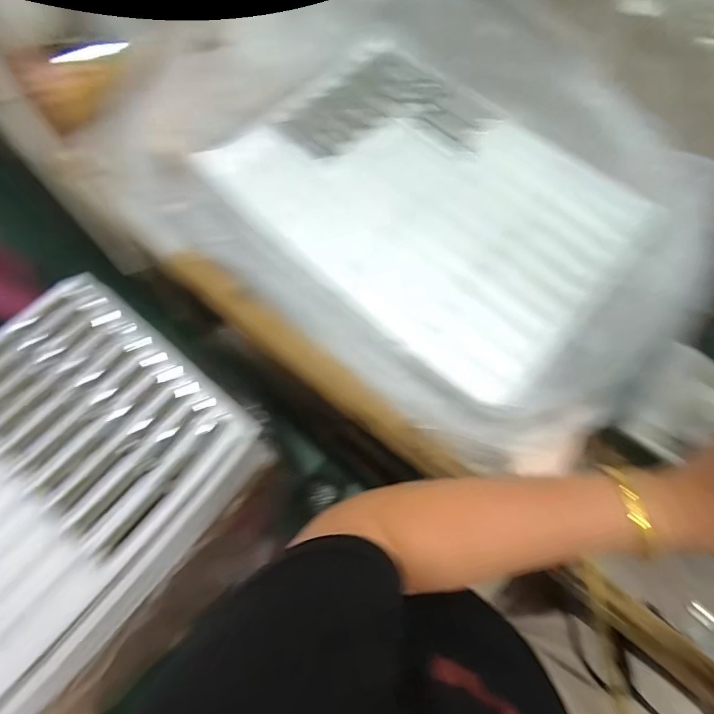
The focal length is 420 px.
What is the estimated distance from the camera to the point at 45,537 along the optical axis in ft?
1.414

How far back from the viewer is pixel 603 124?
480 mm

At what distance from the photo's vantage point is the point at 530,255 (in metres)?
0.451

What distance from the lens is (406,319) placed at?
426 mm

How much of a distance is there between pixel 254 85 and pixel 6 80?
0.910 feet

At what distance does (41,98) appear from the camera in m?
0.507

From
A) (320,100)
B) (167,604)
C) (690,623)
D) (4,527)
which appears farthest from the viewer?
(167,604)

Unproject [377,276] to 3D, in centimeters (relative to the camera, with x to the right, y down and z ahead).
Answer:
(2.1, -8.5, 43.9)

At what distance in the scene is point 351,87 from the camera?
1.706ft

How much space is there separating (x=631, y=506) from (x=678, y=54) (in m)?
0.782

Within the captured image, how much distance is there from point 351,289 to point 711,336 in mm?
382

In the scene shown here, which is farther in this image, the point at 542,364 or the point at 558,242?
the point at 558,242

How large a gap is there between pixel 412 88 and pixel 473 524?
1.642 feet

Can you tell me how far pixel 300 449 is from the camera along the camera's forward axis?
1.047 m

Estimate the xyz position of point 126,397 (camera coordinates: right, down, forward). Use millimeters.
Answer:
(-269, 47, 486)

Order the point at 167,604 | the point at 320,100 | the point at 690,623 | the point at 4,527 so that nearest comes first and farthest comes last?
the point at 690,623
the point at 4,527
the point at 320,100
the point at 167,604

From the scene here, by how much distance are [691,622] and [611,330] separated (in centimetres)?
27.5

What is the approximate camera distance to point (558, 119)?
49.3 cm

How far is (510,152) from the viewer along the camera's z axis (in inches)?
19.17

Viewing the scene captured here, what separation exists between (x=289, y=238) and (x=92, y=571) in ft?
1.301

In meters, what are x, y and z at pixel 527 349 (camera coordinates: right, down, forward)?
(0.167, -0.008, 0.407)

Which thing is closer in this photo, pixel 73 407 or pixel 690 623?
pixel 690 623

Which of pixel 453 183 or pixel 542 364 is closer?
pixel 542 364
